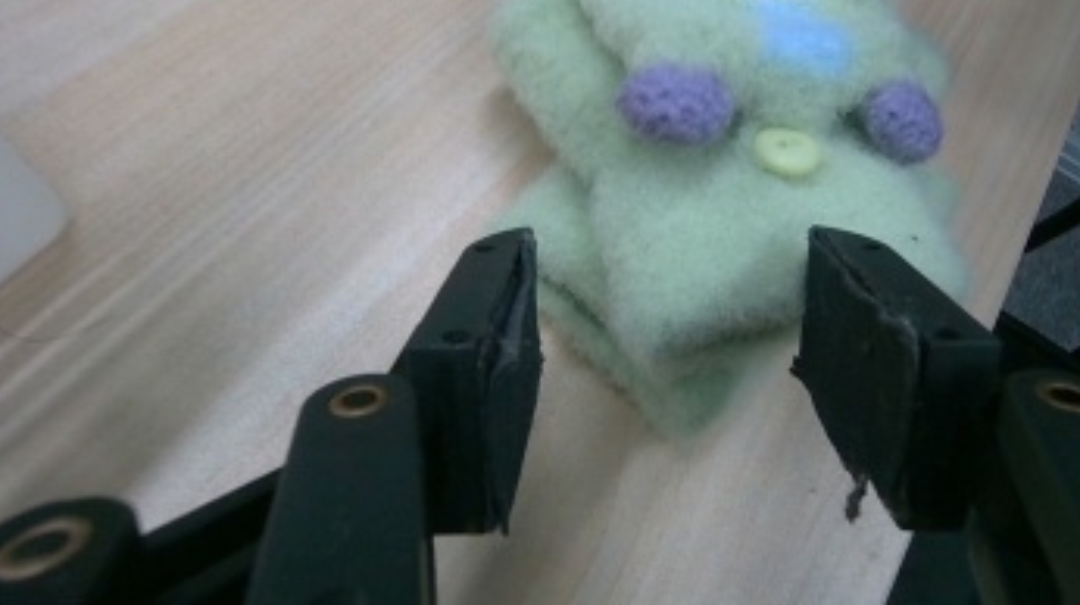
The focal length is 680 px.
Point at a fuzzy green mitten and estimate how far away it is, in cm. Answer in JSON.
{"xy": [725, 76], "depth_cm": 11.2}
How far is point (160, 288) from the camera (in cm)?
12.3
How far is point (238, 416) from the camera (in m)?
0.12
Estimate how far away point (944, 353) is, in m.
0.07
